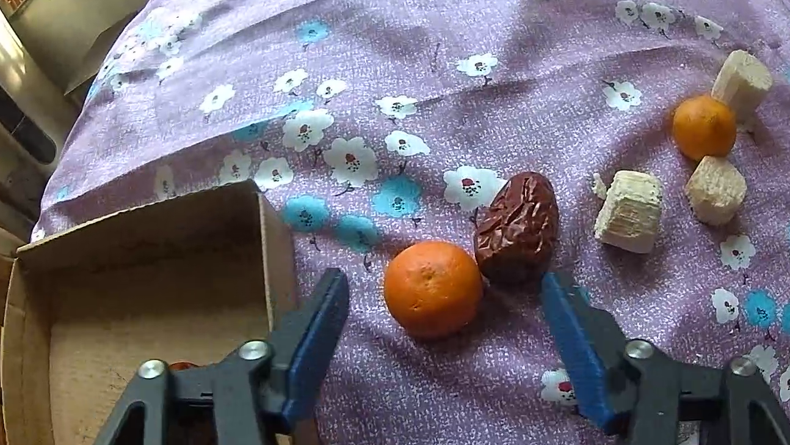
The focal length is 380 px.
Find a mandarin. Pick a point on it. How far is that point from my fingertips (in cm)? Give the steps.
Where the fingertips would meet: at (446, 273), depth ≈ 13.1 cm
Mandarin: at (432, 283), depth ≈ 11.7 cm
Forward = object depth - fingertip depth = 11.7 - 13.1 = -1.4 cm
Right of the fingertips ≈ -0.4 cm
Down from the fingertips ≈ 0.0 cm
Straight-line distance = √(forward² + right² + down²) = √((-1.4)² + (-0.4)² + 0.0²) = 1.5 cm
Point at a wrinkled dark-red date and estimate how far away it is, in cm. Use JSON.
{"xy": [516, 231], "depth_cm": 12.4}
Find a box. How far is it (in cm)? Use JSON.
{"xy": [188, 277], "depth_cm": 14.0}
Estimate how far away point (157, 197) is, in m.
0.170
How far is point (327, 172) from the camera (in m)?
0.171
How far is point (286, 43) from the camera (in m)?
0.229
